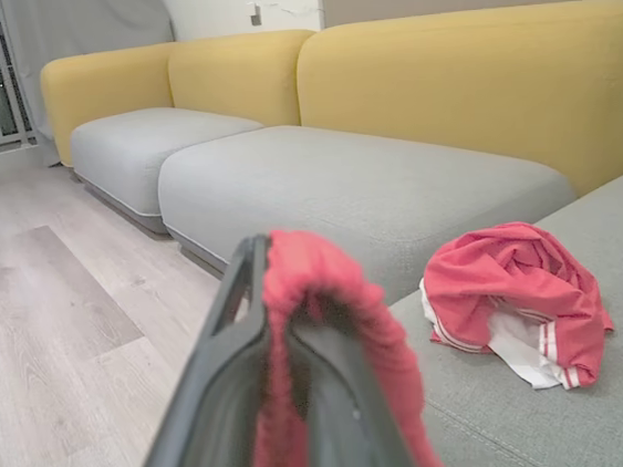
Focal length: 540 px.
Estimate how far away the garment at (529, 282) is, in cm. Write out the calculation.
Actual span ≈ 13.6 cm
Edge pixels: (497, 354), (552, 234)
Span in the image = √((552 − 497)² + (354 − 234)²) = 132 px
Depth = focal length × actual span / span in the image = 540 × 13.6 / 132 = 55.6 cm
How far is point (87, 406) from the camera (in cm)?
113.6
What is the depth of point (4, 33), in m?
3.522
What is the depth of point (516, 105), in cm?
130.3
